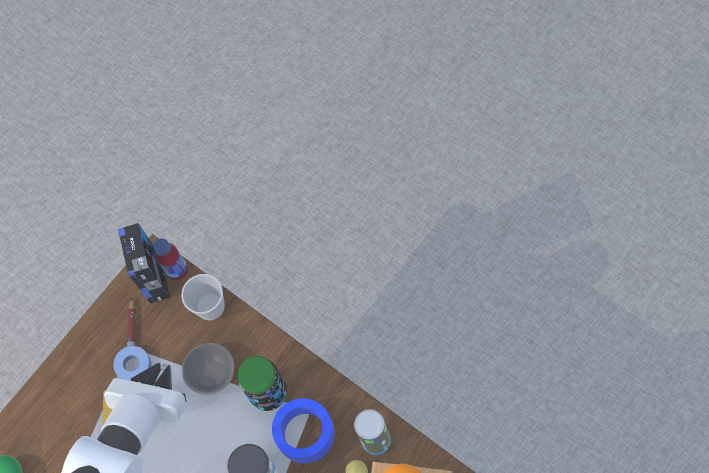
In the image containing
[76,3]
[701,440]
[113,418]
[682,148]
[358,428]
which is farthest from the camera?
[76,3]

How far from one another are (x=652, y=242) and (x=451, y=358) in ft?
1.792

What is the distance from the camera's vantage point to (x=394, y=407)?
10.864 ft

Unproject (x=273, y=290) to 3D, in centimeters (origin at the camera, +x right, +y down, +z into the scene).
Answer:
(-19.3, 12.8, 344.8)

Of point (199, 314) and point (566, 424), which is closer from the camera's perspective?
point (199, 314)

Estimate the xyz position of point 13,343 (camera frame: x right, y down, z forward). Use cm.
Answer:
(-82.1, 25.7, 347.3)

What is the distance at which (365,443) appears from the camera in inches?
99.94

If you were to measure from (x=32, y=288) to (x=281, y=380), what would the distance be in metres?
1.119

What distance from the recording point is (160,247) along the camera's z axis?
2.676 m

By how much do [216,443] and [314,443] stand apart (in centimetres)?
19.5

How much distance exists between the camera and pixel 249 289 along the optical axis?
345.6 centimetres

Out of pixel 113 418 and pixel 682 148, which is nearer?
pixel 113 418

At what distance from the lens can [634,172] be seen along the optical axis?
3.453m

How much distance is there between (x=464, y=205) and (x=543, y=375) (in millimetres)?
459

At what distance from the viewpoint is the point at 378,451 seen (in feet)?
8.512

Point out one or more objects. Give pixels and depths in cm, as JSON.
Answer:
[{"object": "can", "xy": [372, 431], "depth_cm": 250.3}, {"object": "cup", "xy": [204, 296], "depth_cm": 276.8}]

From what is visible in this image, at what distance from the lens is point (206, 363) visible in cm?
271.8

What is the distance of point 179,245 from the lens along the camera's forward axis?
351.6 centimetres
